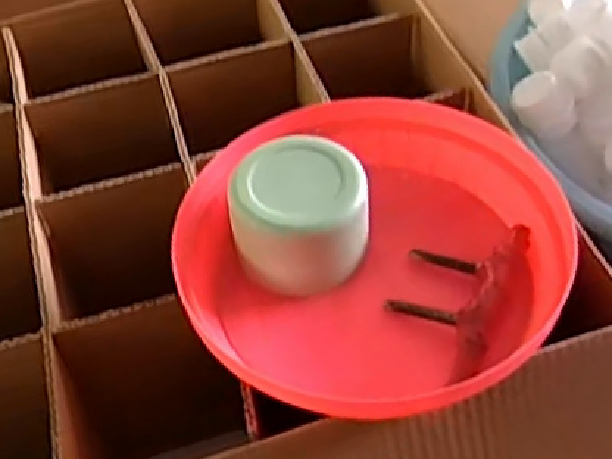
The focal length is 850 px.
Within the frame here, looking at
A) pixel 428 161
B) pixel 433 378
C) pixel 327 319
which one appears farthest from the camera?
pixel 428 161

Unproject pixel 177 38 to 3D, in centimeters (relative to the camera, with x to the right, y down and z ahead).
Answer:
(-12.5, -18.6, 82.3)

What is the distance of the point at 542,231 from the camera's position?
531 millimetres

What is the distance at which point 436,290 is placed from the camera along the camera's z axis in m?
0.523

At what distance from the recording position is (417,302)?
0.518 m

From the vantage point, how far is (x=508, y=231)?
0.551 meters

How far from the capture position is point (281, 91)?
747 millimetres

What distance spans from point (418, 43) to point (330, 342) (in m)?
0.345

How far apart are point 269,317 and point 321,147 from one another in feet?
0.363

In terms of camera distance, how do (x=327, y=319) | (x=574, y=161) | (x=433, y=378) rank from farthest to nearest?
(x=574, y=161) > (x=327, y=319) > (x=433, y=378)

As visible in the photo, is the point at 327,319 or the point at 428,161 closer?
the point at 327,319

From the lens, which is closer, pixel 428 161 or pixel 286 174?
pixel 286 174

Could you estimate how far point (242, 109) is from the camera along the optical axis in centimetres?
74.0

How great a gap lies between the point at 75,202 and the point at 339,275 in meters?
0.218

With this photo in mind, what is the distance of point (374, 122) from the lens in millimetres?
592

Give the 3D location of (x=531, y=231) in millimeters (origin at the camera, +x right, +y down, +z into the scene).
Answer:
(143, 1, 541)

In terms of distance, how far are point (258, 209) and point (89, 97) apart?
0.872 ft

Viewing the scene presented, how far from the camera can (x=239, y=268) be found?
0.544 m

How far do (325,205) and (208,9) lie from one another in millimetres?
375

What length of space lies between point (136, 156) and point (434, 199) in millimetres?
274

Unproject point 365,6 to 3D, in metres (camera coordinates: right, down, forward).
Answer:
(0.060, -0.226, 0.863)

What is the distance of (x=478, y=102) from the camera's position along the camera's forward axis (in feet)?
2.178

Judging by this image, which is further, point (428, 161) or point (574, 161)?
point (574, 161)
